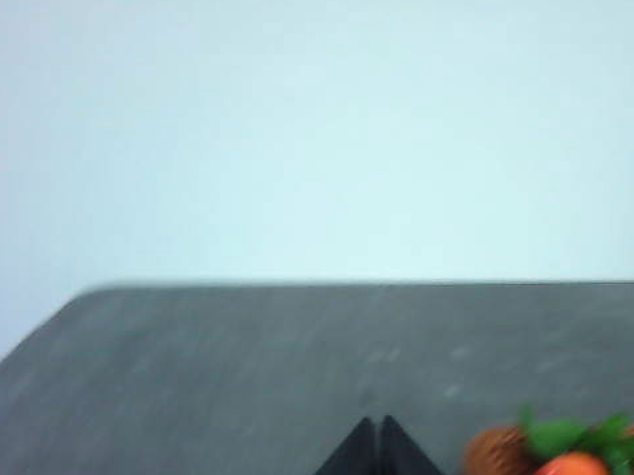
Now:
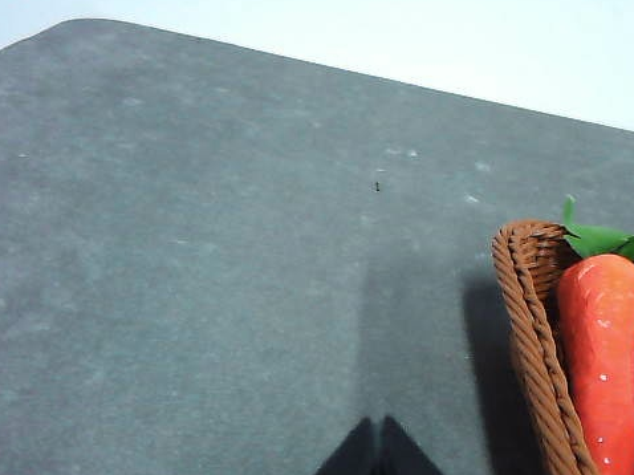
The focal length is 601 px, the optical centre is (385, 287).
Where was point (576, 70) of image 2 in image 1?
[528, 243]
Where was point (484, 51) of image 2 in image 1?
[443, 243]
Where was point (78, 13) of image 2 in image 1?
[87, 285]
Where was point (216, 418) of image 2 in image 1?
out of view
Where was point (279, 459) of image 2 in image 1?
out of view
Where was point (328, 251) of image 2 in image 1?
out of view
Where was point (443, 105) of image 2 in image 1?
[417, 296]
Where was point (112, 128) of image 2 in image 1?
[123, 397]
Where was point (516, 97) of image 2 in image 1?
[481, 274]
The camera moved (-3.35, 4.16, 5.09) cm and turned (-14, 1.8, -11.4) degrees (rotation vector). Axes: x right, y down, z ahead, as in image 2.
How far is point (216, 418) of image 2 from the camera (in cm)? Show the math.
In image 1: out of view, so can't triangulate
Estimated depth ≈ 26.2 cm
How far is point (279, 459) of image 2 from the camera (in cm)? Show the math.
In image 1: out of view, so can't triangulate
Estimated depth ≈ 25.1 cm
